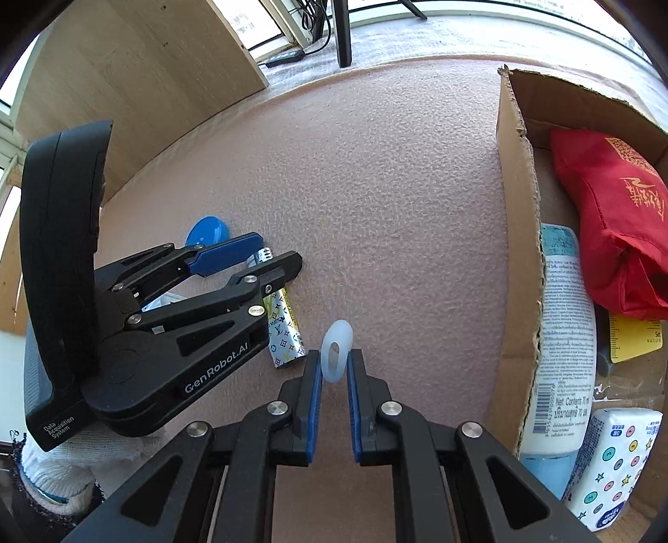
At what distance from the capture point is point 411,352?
0.132 meters

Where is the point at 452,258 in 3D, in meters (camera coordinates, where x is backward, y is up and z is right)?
(-0.139, 0.008, 0.068)

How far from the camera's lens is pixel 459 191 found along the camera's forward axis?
5.83 inches

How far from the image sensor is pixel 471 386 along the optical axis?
11.5cm

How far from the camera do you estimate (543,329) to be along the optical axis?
8.5cm

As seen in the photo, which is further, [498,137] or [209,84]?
[209,84]

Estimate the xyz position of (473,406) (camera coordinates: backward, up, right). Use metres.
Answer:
(-0.111, -0.070, 0.075)

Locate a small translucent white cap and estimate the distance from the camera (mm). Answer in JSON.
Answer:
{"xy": [336, 350], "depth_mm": 114}

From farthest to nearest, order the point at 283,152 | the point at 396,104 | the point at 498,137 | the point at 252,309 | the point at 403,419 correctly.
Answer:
the point at 283,152 > the point at 396,104 > the point at 498,137 > the point at 252,309 > the point at 403,419

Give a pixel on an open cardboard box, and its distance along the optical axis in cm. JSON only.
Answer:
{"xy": [512, 208], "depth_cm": 11.0}

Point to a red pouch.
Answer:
(608, 217)

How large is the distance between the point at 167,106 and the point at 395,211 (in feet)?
1.283

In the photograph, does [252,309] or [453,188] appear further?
[453,188]

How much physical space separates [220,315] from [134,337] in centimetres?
4.2

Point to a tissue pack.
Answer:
[616, 462]

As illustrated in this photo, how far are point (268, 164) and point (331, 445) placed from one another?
0.751 feet

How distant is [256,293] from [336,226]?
75mm

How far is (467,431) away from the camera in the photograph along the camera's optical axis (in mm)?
60

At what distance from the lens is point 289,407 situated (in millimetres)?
77

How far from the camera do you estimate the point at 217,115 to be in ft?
1.029

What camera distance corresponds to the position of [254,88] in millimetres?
285

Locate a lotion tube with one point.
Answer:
[565, 327]
